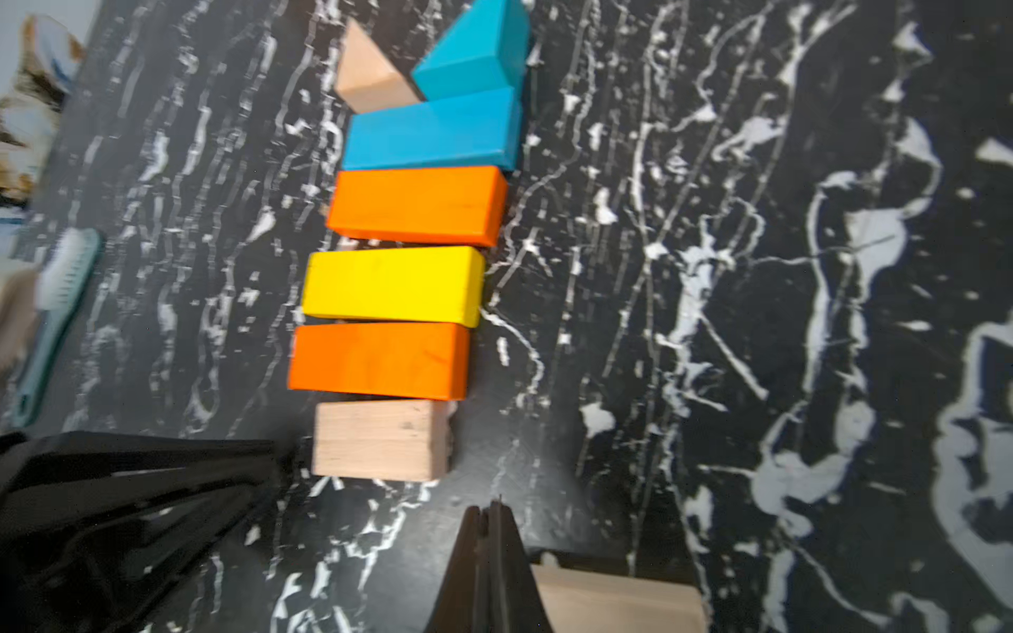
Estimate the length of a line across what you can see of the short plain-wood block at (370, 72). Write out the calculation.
True size ≈ 2.9 cm
Edges: (342, 98), (387, 58)
Size in pixels = √((387 − 342)² + (98 − 58)²) = 60 px
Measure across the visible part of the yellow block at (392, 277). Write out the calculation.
True size ≈ 2.9 cm
Edges: (390, 320), (395, 249)
Size in pixels = √((395 − 390)² + (320 − 249)²) = 71 px
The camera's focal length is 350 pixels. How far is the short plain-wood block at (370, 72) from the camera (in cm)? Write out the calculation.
Depth = focal length × true size / size in pixels = 350 × 2.9 / 60 = 16.9 cm
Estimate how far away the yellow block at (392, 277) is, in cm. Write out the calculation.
Depth = focal length × true size / size in pixels = 350 × 2.9 / 71 = 14.3 cm
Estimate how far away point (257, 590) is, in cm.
17.2
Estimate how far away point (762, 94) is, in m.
0.128
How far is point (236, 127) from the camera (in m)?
0.252
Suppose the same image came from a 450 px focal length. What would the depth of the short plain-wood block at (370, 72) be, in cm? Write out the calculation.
Depth = focal length × true size / size in pixels = 450 × 2.9 / 60 = 21.8 cm
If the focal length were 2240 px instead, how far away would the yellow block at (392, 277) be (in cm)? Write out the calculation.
Depth = focal length × true size / size in pixels = 2240 × 2.9 / 71 = 91.5 cm
